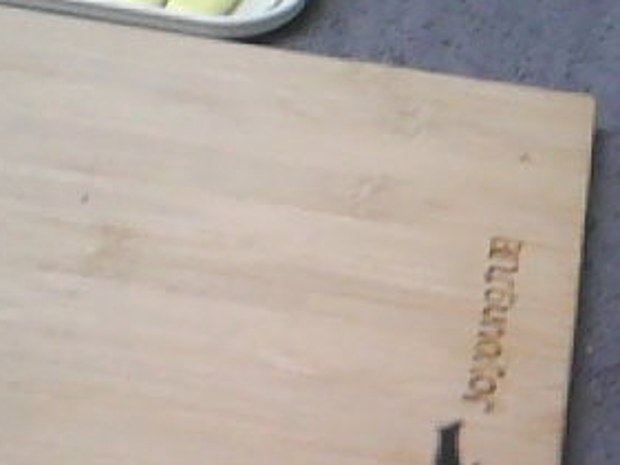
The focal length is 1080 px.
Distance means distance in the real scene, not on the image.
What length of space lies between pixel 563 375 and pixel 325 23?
21.4 centimetres

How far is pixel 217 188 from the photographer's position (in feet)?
1.179

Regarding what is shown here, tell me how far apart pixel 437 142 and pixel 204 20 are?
11.2 centimetres

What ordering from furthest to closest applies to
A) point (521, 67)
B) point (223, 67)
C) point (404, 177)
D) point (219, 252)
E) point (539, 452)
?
point (521, 67) → point (223, 67) → point (404, 177) → point (219, 252) → point (539, 452)

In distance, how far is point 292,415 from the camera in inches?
11.56

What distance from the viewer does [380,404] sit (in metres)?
0.296

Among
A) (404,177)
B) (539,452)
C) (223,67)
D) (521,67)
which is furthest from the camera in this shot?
(521,67)

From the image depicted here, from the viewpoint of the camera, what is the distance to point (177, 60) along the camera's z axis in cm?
40.9

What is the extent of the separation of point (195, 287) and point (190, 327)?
0.052 feet

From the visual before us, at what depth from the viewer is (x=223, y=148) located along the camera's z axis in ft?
1.228

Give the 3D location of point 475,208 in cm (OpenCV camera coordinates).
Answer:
(5.4, -0.8, 35.3)

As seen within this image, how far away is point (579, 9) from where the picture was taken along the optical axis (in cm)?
47.3

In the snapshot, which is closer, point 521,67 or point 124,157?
point 124,157

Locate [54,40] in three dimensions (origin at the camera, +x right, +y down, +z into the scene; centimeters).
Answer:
(-9.4, -7.1, 41.6)

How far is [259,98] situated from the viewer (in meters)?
0.394

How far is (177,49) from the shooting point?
41.4cm

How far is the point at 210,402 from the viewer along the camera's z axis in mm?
297

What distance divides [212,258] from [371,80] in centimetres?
10.6

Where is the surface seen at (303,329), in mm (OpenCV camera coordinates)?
(-2, 28, 316)

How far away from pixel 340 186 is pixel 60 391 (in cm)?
11.4

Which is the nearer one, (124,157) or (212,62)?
(124,157)

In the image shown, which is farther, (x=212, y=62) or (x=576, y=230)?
(x=212, y=62)

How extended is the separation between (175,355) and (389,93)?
140mm
